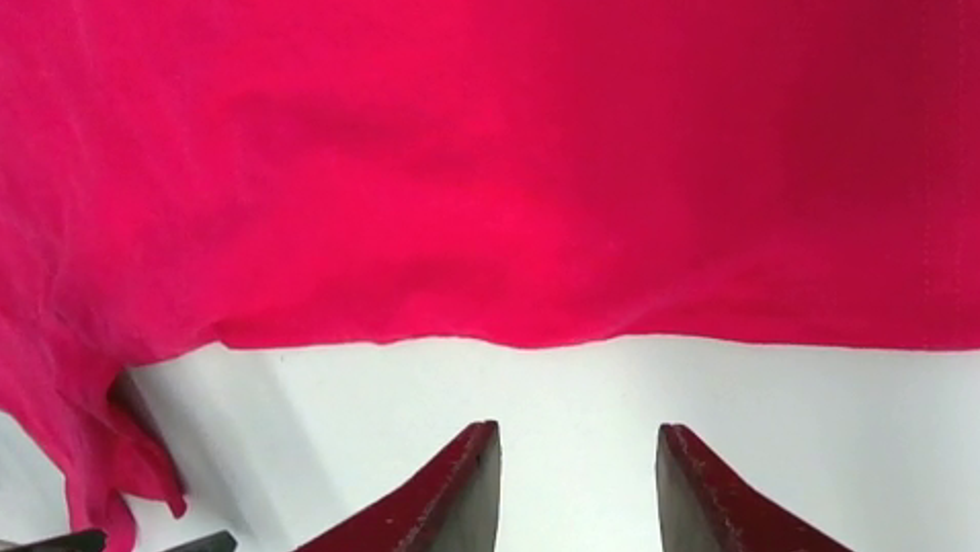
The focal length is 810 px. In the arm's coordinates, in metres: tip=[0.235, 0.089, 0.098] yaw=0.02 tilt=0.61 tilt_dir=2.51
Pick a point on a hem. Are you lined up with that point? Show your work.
Hem: pixel (821, 335)
Where the gripper would land, going straight down: (723, 275)
Error right in the image ~ 0.026 m
Error up in the image ~ -0.012 m
Image right, in the arm's axes = (cos(yaw), sin(yaw)) = (cos(0.02), sin(0.02)) = (1.000, 0.020)
Image up, in the arm's axes = (-sin(yaw), cos(yaw)) = (-0.020, 1.000)
Move = error right * image right + error up * image up = 0.026 * (1.000, 0.020) + (-0.012) * (-0.020, 1.000) = (0.026, -0.011) m
New position = tip + move = (0.235, 0.089) + (0.026, -0.011) = (0.261, 0.078) m
Distance to move = sqrt(0.026**2 + (-0.011)**2) = 0.028 m
Lined up (within 0.02 m)? 0.028 >= 0.02, so no
